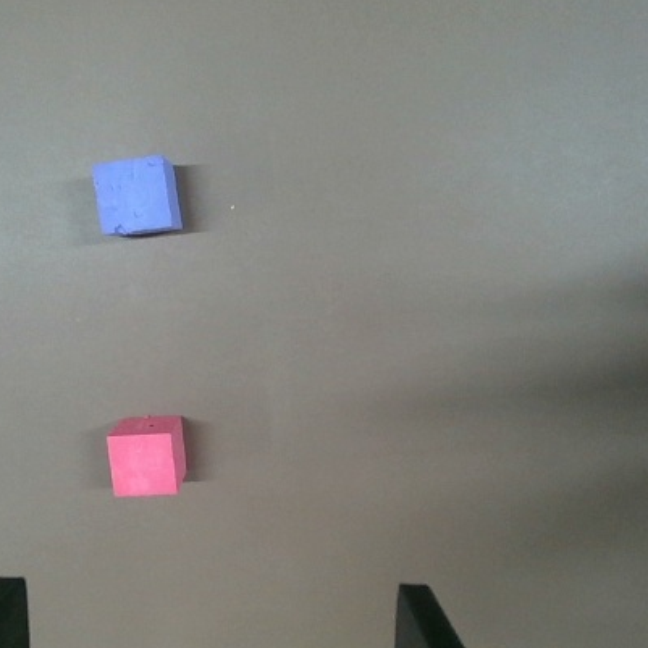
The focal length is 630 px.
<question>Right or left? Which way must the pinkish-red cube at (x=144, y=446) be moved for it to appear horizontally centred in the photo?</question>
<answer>right</answer>
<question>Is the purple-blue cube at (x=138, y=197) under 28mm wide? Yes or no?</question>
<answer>no</answer>
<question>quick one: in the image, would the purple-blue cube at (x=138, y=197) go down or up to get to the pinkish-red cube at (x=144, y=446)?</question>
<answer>down</answer>
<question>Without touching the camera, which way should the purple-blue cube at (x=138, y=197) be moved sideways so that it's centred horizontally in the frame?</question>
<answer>right</answer>
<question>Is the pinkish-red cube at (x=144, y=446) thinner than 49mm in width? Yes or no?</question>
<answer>no</answer>
